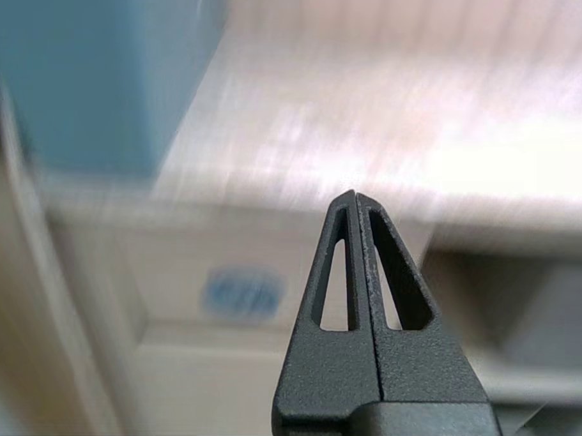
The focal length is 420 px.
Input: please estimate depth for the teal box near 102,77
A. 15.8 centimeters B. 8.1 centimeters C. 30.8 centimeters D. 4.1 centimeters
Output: C
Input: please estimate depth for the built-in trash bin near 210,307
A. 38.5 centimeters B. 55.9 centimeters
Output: B
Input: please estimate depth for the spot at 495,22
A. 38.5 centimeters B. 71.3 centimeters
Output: B
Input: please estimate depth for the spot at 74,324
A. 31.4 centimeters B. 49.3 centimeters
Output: B
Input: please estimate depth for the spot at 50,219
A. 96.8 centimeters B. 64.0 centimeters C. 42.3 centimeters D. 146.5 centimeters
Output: C
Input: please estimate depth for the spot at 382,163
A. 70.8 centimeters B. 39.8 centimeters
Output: B
